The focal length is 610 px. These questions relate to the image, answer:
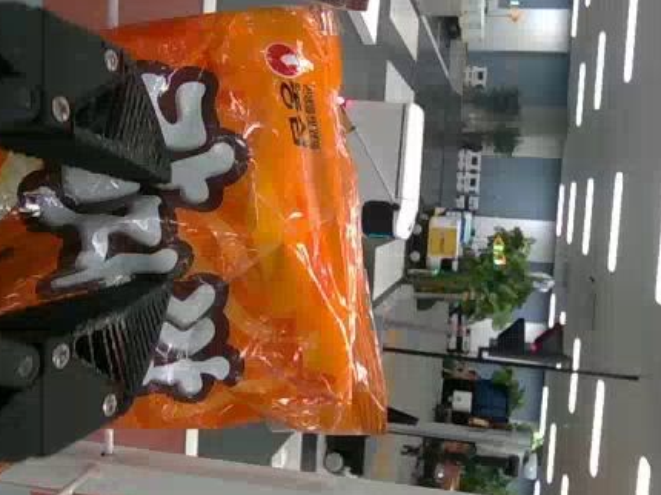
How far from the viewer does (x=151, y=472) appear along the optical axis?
0.815 ft

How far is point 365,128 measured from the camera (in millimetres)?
3263

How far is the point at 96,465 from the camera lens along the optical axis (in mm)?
253

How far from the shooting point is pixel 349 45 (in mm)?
4498

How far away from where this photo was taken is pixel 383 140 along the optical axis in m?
3.205

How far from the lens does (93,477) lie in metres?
0.254
